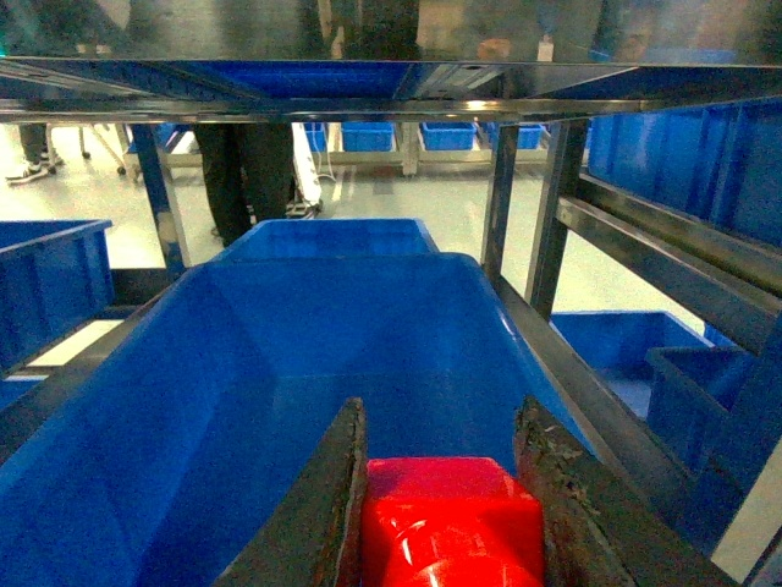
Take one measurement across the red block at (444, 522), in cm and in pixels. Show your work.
Physical size ≈ 2.9 cm
Opposite edges: (362, 522), (543, 522)
Size in pixels = 543 - 362 = 181 px
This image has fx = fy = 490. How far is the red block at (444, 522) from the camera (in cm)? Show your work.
Depth = focal length × physical size / size in pixels = 490 × 2.9 / 181 = 7.9 cm
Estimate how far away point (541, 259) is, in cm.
98.9
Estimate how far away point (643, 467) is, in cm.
49.2
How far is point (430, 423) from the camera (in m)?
0.559
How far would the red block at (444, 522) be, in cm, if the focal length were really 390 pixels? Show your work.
Depth = focal length × physical size / size in pixels = 390 × 2.9 / 181 = 6.2 cm
